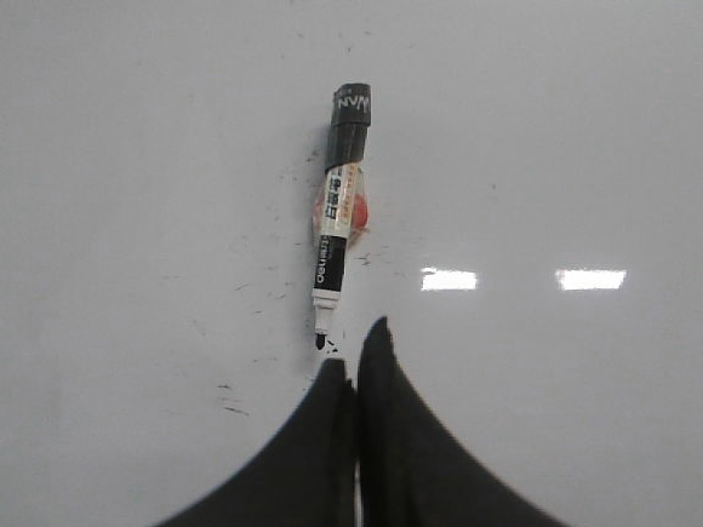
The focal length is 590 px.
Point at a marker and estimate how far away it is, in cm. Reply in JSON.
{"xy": [352, 118], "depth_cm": 30.4}
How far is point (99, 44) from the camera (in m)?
0.346
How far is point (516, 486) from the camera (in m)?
0.311
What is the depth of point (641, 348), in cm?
31.9
